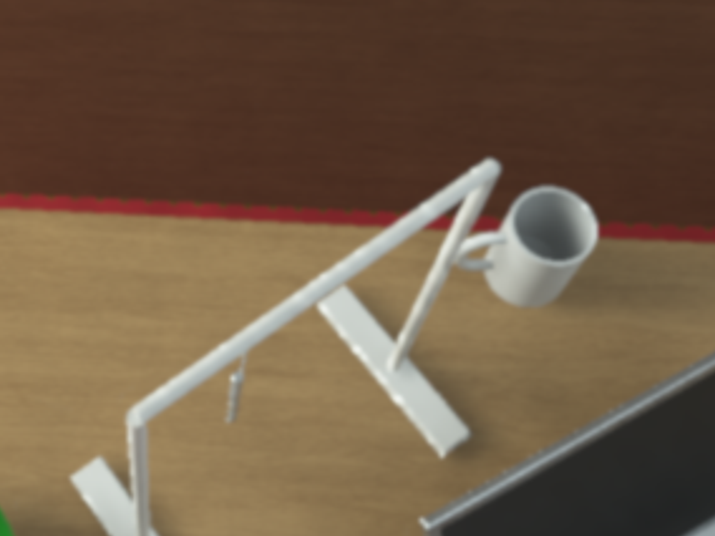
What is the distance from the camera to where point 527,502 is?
0.979 m

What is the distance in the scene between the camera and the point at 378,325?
3.856 feet

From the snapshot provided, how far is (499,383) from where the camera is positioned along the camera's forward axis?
118.3 centimetres

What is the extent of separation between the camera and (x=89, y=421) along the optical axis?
112.0 cm

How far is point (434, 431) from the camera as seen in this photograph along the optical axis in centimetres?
114.7
